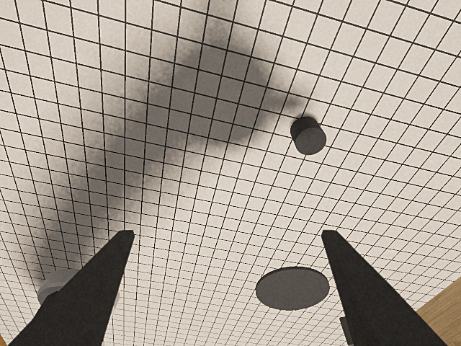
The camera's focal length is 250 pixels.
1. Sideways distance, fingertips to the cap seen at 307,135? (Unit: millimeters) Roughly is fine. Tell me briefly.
Roughly 54 mm right for the cap seen at 307,135.
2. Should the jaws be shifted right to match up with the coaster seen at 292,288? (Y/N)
Y
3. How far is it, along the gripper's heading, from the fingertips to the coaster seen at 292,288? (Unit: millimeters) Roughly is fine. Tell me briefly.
I'd say 92 mm.
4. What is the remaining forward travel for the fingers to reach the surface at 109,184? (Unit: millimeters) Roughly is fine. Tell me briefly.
The surface at 109,184 is 107 mm ahead.
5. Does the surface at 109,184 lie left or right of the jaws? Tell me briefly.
Left, as far as I can tell.
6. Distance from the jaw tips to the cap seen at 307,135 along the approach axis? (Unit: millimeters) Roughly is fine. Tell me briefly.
About 85 mm along the axis.
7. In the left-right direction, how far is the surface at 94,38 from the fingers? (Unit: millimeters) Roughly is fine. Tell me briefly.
It's 84 mm left.
